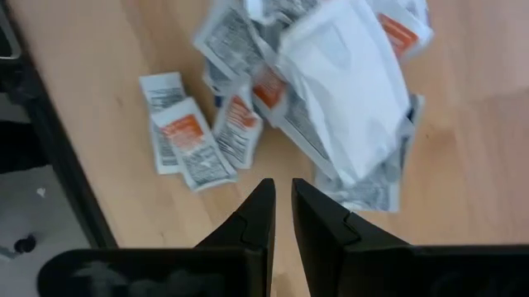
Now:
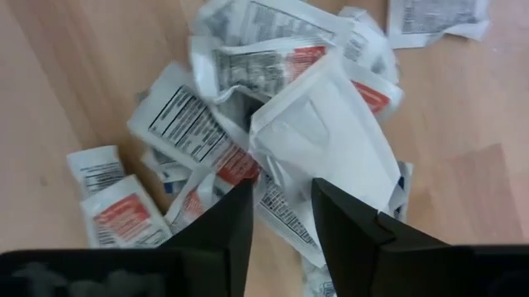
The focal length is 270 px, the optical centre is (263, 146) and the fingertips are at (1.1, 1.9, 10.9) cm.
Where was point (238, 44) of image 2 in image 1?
out of view
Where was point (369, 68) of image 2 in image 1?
[404, 6]
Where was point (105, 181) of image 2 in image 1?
[168, 102]
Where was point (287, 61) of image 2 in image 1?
out of view
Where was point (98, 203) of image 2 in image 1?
[163, 119]
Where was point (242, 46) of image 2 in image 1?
out of view
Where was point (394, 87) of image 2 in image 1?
[425, 26]
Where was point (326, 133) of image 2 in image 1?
[346, 56]
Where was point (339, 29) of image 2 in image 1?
out of view
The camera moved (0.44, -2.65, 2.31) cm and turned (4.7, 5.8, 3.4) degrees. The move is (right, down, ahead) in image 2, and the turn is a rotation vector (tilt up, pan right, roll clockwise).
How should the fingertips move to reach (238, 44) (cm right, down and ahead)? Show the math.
In image 1: out of view, so can't triangulate
Depth ≈ 10.2 cm
Right of the camera = (x − centre x) × depth / focal length = (238 − 263) × 10.2 / 270 = -0.9 cm
Down from the camera = (y − centre y) × depth / focal length = (44 − 146) × 10.2 / 270 = -3.9 cm
From the fingertips = (right, down, depth) − fingertips = (-0.9, -3.9, 10.2) − (1.1, 1.9, 10.9) = (-2.0, -5.8, -0.7) cm
Between the fingers? no
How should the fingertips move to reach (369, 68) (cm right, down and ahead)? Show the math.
In image 1: (404, 6)
Lens distortion: small
Without the rotation = (404, 6) rotated by (-4.7, -5.8, -3.4) degrees = (359, 32)
Parallax in y = 32 − 68 = -36 px
Pixels from centre = 32 − 146 = -114 px
Depth = (focal length × move down − pixels from centre × move ahead) / parallax = (270 × (-2.65) − (-114) × 2.31) / (-36) = (-715.5 − (-263.34)) / (-36) = -452.16 / (-36) = 12.6 cm
Right of the camera = (x − centre x) × depth / focal length = (369 − 263) × 12.6 / 270 = 4.9 cm
Down from the camera = (y − centre y) × depth / focal length = (68 − 146) × 12.6 / 270 = -3.6 cm
From the fingertips = (right, down, depth) − fingertips = (4.9, -3.6, 12.6) − (1.1, 1.9, 10.9) = (3.8, -5.5, 1.7) cm
Between the fingers? no
